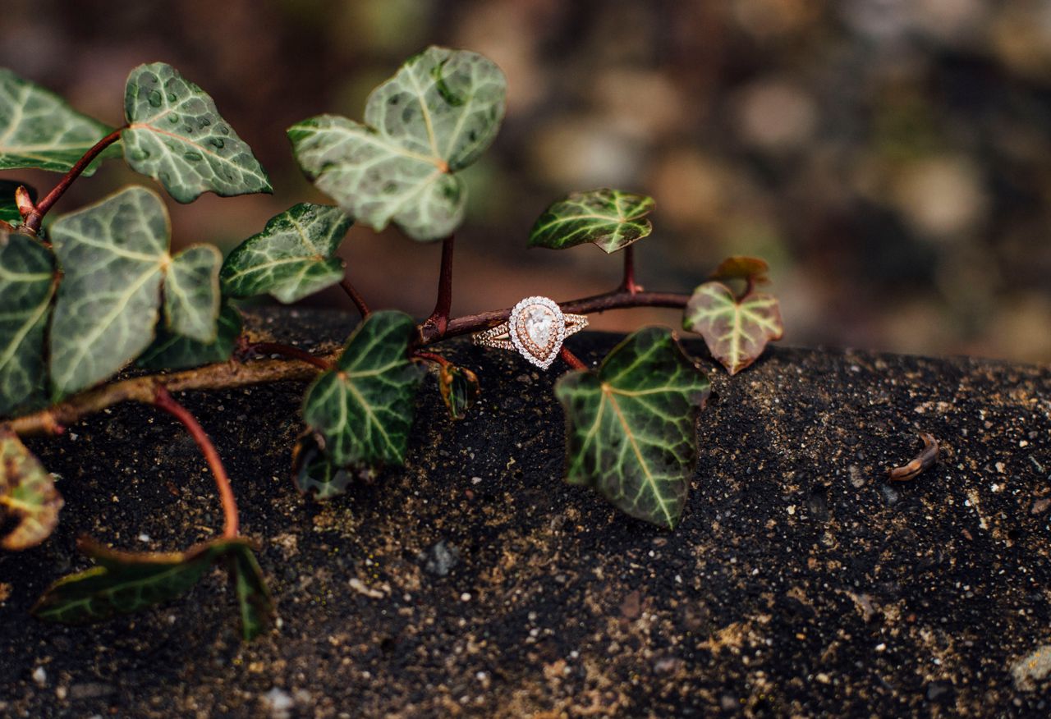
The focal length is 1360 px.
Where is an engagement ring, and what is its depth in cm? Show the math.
Position in the image: (533, 330)
Opposite edges: (474, 341), (586, 321)
Apparent size = sqrt((586 - 474)^2 + (341 - 321)^2) = 114 px
Real size: about 1.9 cm
Depth = focal length * real size / apparent size = 1360 * 1.9 / 114 = 22.7 cm
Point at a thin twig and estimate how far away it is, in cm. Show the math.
Position in the image: (172, 384)
Opposite edges: (11, 422), (337, 355)
Apparent size = sqrt((337 - 11)^2 + (422 - 355)^2) = 333 px
Real size: about 5.2 cm
Depth = focal length * real size / apparent size = 1360 * 5.2 / 333 = 21.2 cm
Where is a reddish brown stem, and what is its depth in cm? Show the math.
Position in the image: (566, 306)
Opposite edges: (420, 332), (687, 295)
Apparent size = sqrt((687 - 420)^2 + (332 - 295)^2) = 270 px
Real size: about 4.9 cm
Depth = focal length * real size / apparent size = 1360 * 4.9 / 270 = 24.7 cm
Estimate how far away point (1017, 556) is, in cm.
22.5
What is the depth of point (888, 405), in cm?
24.3
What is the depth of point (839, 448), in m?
0.234
